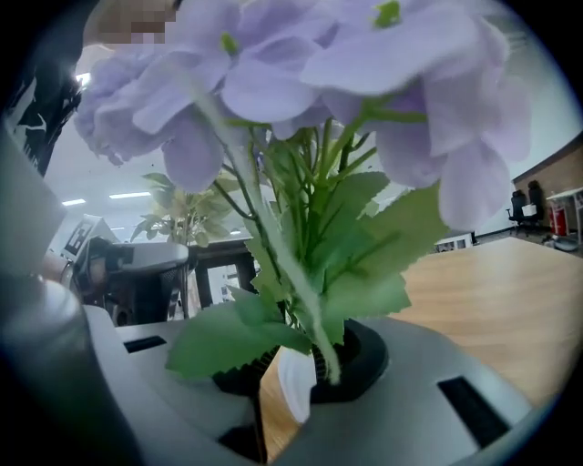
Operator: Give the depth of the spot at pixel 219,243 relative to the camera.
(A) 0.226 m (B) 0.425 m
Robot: (B)
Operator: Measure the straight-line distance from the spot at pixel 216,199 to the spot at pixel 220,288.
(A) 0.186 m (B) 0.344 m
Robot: (B)
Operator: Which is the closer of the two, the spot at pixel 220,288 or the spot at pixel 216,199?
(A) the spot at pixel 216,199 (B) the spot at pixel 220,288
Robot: (A)
